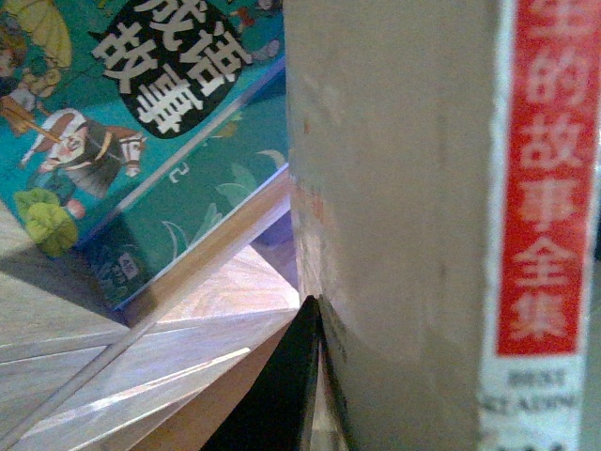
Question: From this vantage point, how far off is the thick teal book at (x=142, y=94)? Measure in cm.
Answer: About 24.4cm.

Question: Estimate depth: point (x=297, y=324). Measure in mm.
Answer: About 81mm.

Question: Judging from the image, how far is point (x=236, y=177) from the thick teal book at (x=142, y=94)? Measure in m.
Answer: About 0.081m.

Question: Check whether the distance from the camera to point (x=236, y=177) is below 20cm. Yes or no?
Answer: No.

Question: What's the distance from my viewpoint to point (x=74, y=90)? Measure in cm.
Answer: About 24.7cm.

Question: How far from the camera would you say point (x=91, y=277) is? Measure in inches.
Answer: About 10.9in.

